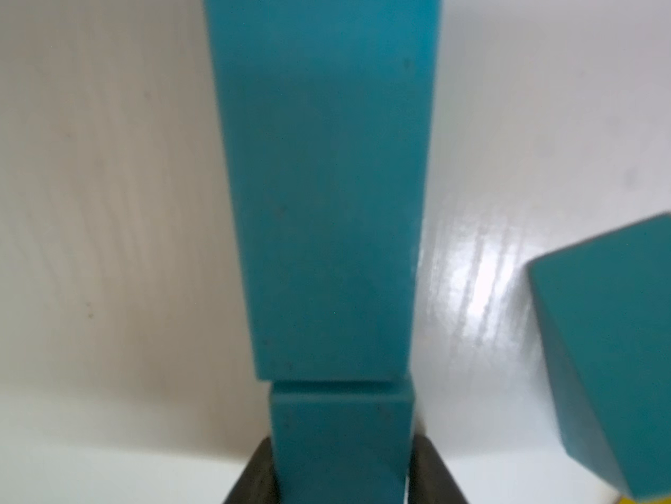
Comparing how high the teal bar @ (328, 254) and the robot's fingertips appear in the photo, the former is higher.
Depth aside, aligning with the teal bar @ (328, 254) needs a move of 0.3 centimetres left and 6.3 centimetres up.
